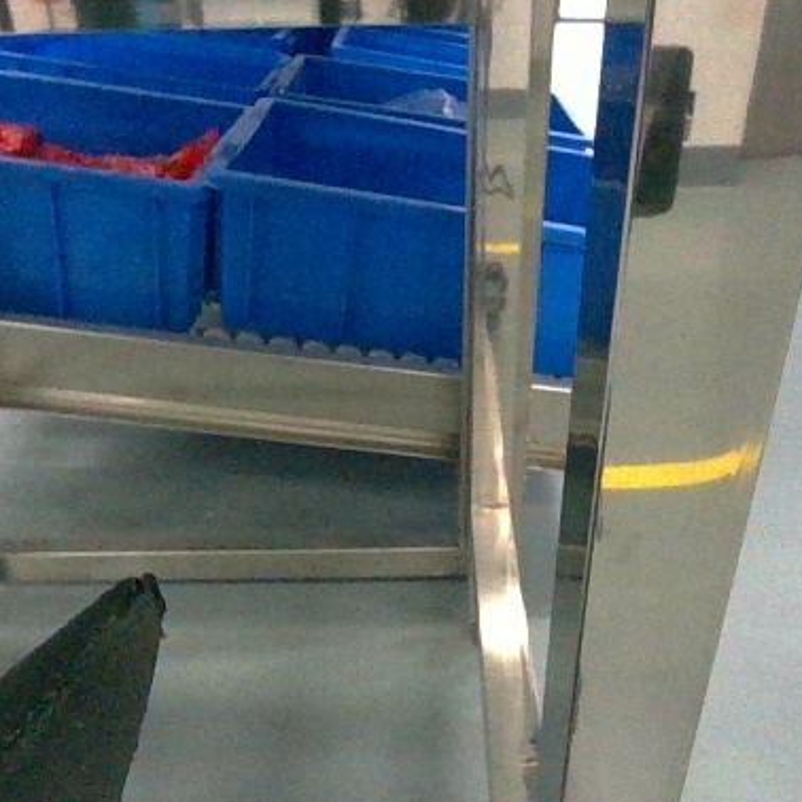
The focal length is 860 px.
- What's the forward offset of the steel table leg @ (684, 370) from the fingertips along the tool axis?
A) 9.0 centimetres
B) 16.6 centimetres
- A
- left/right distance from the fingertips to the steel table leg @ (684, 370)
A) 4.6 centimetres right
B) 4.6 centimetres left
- A
